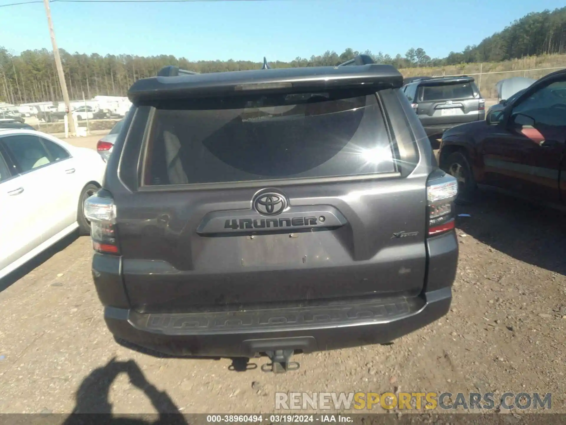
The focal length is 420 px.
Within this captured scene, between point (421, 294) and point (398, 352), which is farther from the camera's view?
point (398, 352)

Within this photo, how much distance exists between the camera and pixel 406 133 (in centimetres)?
223

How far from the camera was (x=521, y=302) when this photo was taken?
11.3ft

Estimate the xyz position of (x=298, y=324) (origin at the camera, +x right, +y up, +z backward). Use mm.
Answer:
(78, -561, -2109)

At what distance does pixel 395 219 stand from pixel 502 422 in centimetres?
129

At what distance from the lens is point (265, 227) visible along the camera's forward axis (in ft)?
6.66

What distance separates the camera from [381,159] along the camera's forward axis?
2.19 metres

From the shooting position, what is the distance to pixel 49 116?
35.0m

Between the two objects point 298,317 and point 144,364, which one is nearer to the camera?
point 298,317

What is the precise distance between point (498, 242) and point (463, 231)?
48cm

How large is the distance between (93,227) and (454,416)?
2.25m

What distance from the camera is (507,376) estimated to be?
8.59 feet

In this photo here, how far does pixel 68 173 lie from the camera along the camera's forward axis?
5.31 m

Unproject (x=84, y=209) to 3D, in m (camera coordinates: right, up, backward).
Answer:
(-1.02, 0.01, -2.15)

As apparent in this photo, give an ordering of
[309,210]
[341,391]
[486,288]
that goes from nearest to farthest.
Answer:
[309,210]
[341,391]
[486,288]

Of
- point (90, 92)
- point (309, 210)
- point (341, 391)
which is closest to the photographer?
point (309, 210)

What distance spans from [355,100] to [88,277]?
3.53 metres

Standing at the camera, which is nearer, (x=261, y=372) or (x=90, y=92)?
(x=261, y=372)

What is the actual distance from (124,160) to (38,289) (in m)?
2.84

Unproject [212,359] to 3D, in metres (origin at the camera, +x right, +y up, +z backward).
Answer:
(-0.49, -1.02, -2.92)

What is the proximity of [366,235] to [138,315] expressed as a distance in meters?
1.26

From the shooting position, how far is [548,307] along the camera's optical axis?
336cm

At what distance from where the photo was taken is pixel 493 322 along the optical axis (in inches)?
126
